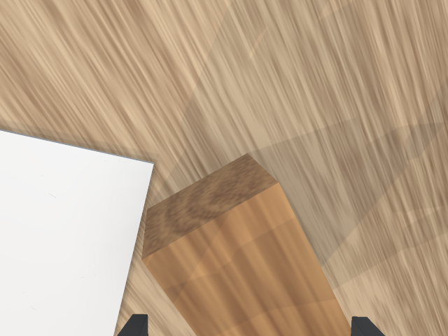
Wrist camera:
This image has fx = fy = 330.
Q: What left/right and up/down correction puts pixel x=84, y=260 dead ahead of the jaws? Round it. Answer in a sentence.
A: In its own frame, the gripper should go toward pixel x=84, y=260 by 7 centimeters to the left and 2 centimeters up.
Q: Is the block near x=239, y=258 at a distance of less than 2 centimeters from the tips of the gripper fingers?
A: No.
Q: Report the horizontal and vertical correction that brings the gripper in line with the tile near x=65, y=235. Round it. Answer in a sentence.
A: The end effector points straight at the tile near x=65, y=235 after shifting 8 centimeters to the left and 4 centimeters up.
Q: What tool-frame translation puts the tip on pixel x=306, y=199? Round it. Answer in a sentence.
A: The end effector reaches pixel x=306, y=199 with its fingertips after moving 3 centimeters to the right, 5 centimeters up and 4 centimeters forward.
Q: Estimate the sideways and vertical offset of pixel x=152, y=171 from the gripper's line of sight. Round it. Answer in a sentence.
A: The horizontal and vertical correction to target pixel x=152, y=171 is 4 centimeters to the left and 6 centimeters up.
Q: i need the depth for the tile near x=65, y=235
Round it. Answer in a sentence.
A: The camera sees the tile near x=65, y=235 at a depth of 14 centimeters.
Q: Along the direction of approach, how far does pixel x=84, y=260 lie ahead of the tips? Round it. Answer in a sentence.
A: Measured along the approach axis, the fingertips are short of pixel x=84, y=260 by 2 centimeters.
